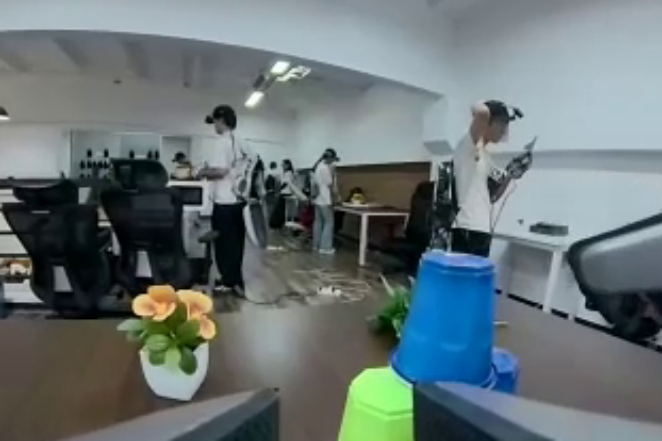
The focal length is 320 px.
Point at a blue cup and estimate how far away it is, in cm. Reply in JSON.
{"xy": [448, 333], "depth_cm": 17.7}
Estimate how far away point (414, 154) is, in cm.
398.6
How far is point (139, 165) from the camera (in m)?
1.481
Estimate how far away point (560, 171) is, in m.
2.391
